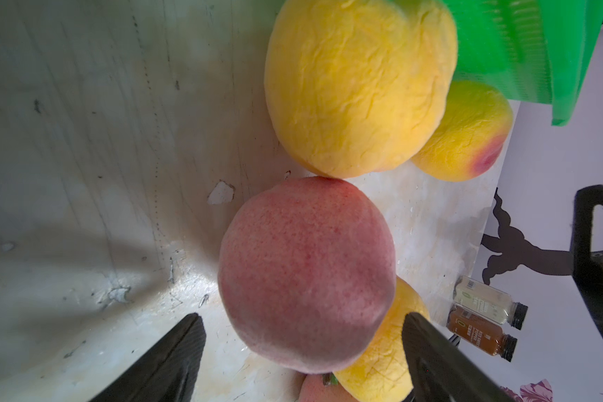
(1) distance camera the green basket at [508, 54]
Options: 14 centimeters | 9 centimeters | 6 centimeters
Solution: 14 centimeters
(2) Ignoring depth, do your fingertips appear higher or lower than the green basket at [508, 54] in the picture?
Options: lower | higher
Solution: lower
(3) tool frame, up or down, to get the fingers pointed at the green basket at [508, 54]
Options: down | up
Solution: up
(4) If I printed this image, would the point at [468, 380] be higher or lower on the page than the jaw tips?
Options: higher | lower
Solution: lower
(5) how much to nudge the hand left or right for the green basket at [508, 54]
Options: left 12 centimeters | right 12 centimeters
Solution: right 12 centimeters
